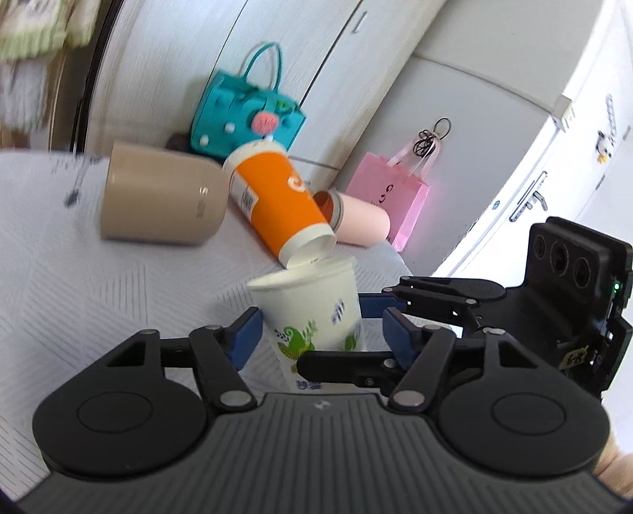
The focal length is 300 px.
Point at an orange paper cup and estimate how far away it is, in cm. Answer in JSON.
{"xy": [277, 206], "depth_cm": 28.3}
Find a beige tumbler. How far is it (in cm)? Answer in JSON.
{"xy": [158, 198], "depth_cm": 19.0}
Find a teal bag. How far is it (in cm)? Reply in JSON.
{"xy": [245, 119], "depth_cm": 72.8}
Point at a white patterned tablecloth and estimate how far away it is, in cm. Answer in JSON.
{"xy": [79, 301], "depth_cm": 14.9}
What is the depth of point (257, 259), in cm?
28.7
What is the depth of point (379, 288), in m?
0.365
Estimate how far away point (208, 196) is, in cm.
21.8
